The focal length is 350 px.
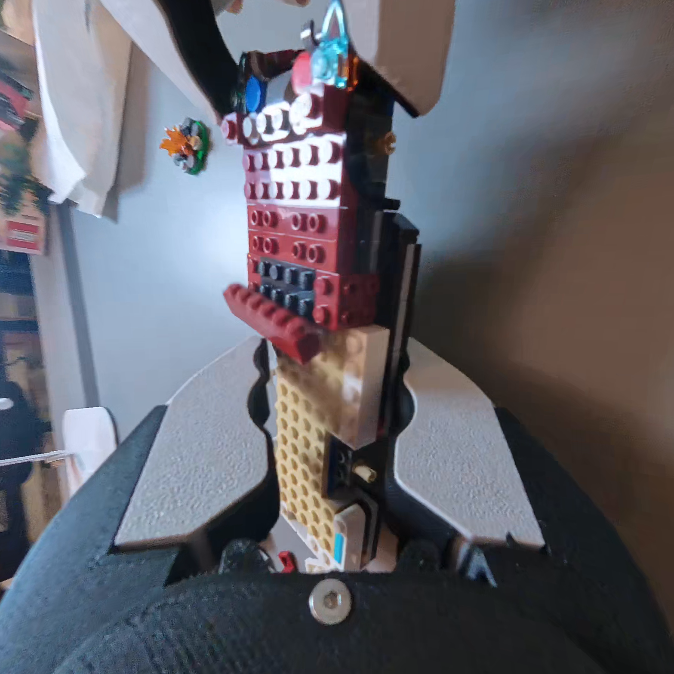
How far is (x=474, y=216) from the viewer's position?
132mm

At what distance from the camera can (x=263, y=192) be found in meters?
0.108

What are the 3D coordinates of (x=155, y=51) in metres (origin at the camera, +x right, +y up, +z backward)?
(-0.051, 0.079, -0.104)

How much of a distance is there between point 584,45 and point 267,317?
0.413 feet

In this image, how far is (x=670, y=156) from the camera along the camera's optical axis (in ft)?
0.330

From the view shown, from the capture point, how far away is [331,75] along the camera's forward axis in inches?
3.23

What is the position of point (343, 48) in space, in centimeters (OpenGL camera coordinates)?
(0.1, 6.1, -8.0)

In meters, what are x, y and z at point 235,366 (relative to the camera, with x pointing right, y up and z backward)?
(-0.032, -0.010, -0.106)

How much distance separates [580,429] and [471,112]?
4.60 inches

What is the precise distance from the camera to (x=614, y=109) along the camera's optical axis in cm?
10.8

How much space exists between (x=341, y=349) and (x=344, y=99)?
0.201 feet

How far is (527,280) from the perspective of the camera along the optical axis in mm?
121

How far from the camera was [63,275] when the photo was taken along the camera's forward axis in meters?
0.419

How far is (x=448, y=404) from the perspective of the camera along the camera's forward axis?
0.093m

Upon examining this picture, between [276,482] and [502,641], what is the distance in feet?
0.156

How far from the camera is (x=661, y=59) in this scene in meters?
0.103
